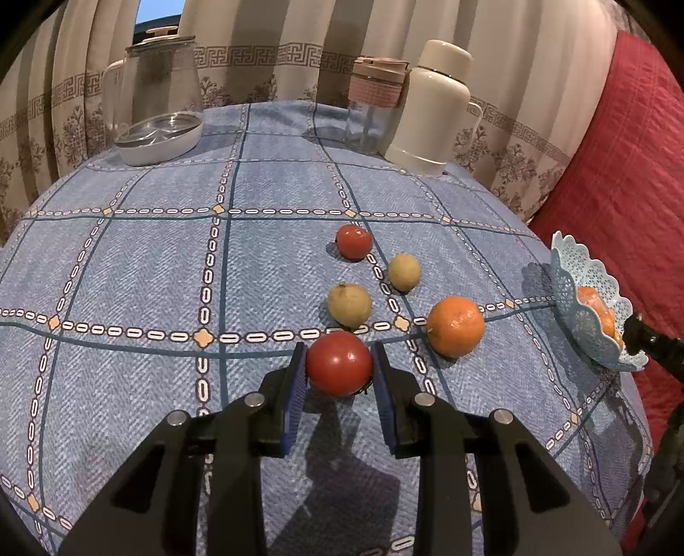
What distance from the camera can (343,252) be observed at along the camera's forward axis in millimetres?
203

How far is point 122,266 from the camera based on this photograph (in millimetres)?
148

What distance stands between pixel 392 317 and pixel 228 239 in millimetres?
138

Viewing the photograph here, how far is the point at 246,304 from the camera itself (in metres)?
0.158

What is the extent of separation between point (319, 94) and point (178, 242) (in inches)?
18.93

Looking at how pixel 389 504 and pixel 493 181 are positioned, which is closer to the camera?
pixel 389 504

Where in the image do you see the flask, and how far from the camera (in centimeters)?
(431,107), 32.7 centimeters

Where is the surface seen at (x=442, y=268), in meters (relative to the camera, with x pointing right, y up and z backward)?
(0.093, 0.012, -0.225)

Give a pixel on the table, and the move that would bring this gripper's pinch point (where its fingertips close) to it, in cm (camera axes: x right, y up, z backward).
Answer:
(149, 265), offset (-13.9, 4.7, -2.7)

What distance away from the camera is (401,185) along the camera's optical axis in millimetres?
324

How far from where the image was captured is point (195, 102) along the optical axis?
0.376 meters

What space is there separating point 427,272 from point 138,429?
0.768 feet

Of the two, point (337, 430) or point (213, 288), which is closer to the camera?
point (337, 430)

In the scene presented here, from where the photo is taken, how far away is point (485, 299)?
8.24 inches

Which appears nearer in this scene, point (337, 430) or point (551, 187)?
point (337, 430)

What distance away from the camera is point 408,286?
18.8 cm

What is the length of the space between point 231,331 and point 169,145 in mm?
308

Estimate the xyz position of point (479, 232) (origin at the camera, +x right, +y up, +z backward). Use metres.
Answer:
(0.179, 0.063, -0.297)

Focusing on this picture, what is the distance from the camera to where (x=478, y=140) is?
0.555 m
